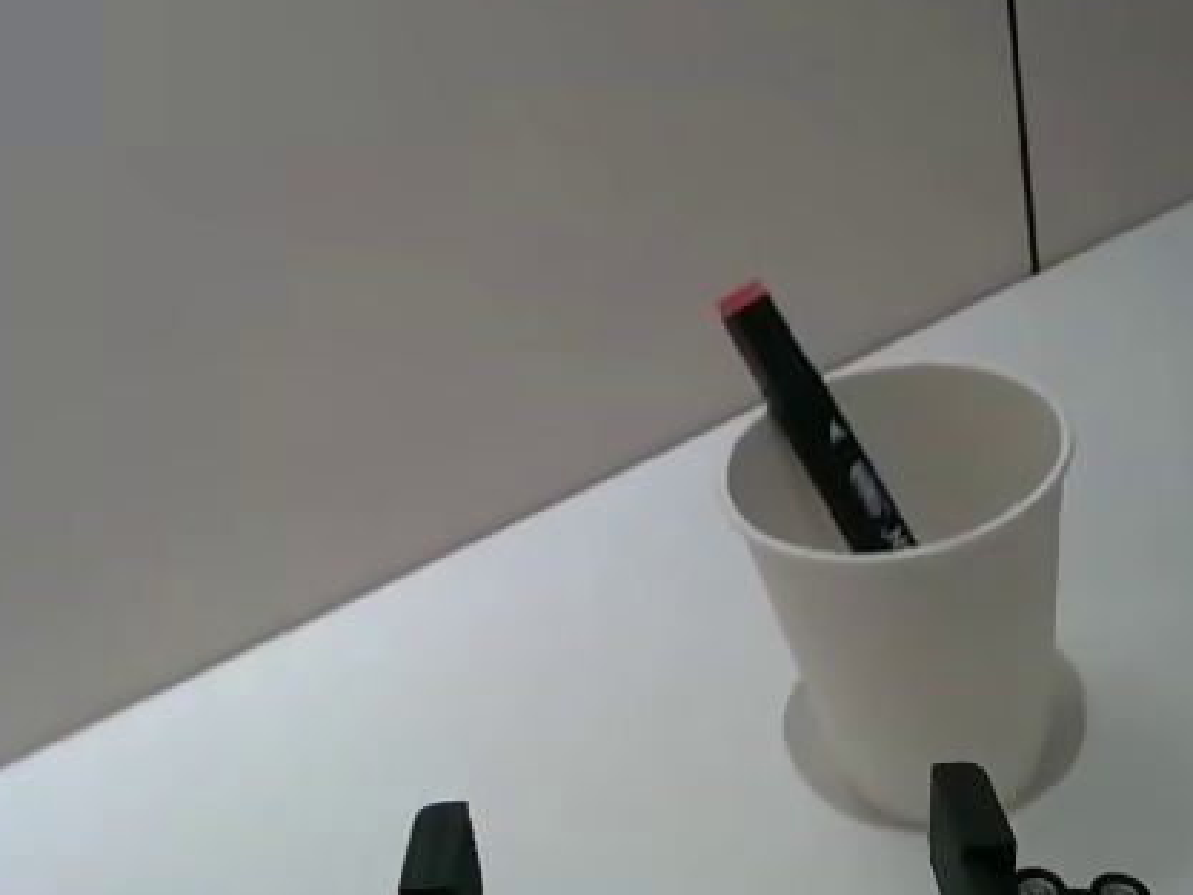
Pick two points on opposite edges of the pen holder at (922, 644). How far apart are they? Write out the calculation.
True span ≈ 12.5 cm
Opposite edges: (876, 808), (904, 368)
Apparent span = √((904 − 876)² + (808 − 368)²) = 441 px
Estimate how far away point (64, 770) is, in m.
0.42
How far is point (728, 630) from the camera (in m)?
0.41
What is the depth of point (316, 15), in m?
0.39
